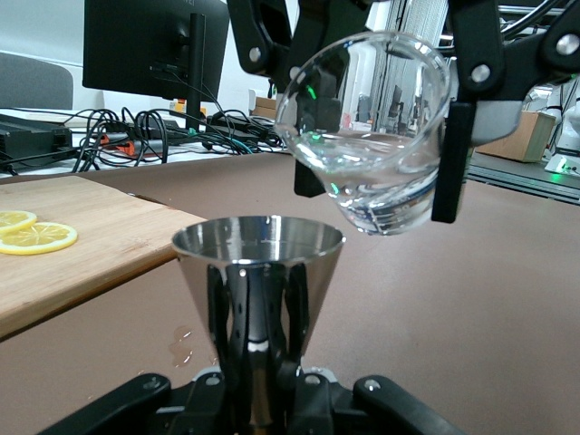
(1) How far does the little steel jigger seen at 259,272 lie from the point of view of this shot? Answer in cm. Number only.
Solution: 7.5
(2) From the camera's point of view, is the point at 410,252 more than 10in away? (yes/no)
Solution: Yes.
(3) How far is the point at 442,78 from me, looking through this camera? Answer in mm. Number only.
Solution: 132
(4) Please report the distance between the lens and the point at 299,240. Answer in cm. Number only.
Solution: 10.7
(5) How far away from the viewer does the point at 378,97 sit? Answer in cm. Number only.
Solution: 13.4
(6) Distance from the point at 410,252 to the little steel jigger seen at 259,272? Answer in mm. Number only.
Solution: 418
